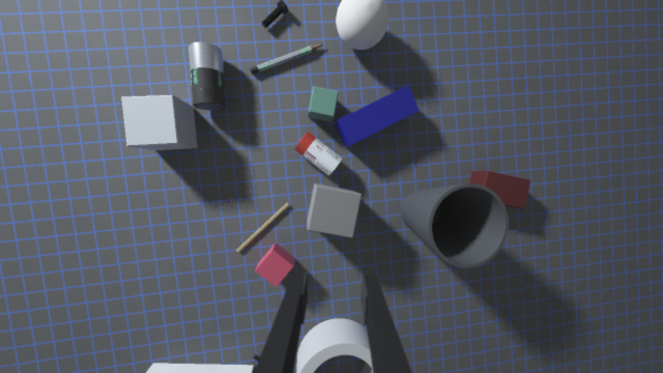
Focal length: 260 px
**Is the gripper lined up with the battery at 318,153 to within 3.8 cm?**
No

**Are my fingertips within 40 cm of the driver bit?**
Yes

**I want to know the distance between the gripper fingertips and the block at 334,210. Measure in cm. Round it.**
13

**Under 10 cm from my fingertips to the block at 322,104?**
No

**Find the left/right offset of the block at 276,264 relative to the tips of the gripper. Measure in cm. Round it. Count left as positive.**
7

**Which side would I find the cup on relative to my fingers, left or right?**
right

